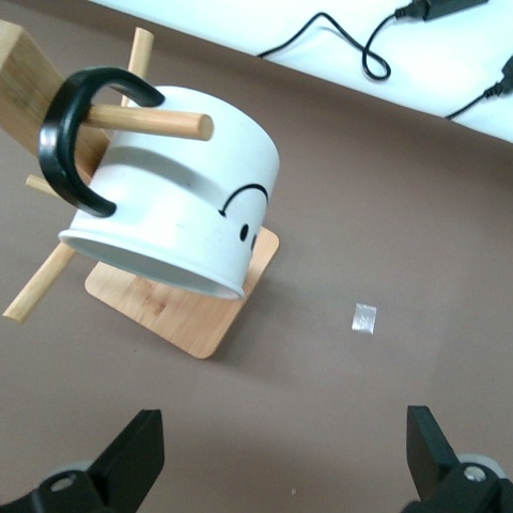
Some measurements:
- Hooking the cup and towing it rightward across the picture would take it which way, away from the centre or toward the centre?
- Toward the centre
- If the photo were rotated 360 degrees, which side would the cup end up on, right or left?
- Left
